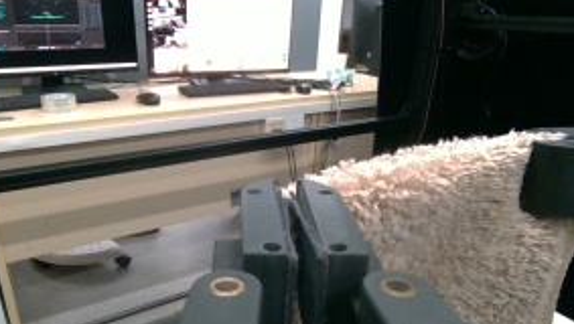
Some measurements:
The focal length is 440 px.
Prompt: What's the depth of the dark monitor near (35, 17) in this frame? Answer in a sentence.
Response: Measured from the camera, the dark monitor near (35, 17) is 140 centimeters away.

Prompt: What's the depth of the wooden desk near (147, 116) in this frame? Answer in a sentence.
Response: Measured from the camera, the wooden desk near (147, 116) is 132 centimeters away.

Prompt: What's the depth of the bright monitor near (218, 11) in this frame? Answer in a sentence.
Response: Measured from the camera, the bright monitor near (218, 11) is 170 centimeters away.

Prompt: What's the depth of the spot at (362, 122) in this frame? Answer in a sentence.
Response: Measured from the camera, the spot at (362, 122) is 144 centimeters away.

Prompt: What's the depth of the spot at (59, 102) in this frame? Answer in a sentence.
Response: Measured from the camera, the spot at (59, 102) is 126 centimeters away.

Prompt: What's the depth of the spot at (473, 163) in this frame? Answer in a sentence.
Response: Measured from the camera, the spot at (473, 163) is 15 centimeters away.

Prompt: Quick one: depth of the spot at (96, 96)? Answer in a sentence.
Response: The z-distance from the camera to the spot at (96, 96) is 144 centimeters.

